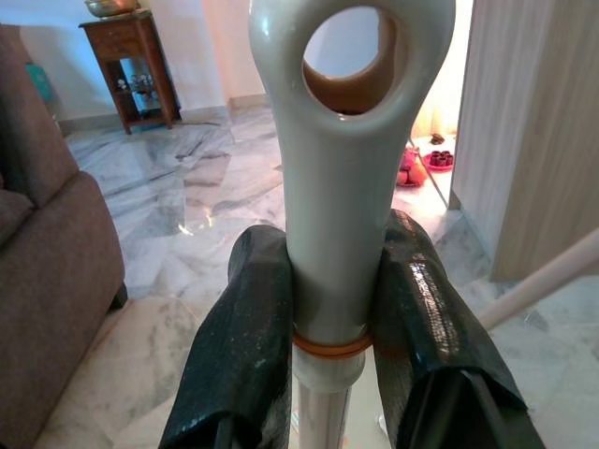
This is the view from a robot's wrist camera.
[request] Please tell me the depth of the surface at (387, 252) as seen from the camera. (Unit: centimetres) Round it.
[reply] 9 centimetres
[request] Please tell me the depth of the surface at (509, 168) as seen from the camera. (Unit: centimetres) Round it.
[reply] 90 centimetres
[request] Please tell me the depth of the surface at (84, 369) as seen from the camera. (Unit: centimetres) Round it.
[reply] 100 centimetres
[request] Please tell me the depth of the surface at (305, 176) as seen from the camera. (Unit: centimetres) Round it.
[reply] 7 centimetres
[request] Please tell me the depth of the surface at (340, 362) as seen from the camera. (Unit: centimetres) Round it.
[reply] 9 centimetres
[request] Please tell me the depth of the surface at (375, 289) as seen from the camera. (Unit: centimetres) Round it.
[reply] 9 centimetres
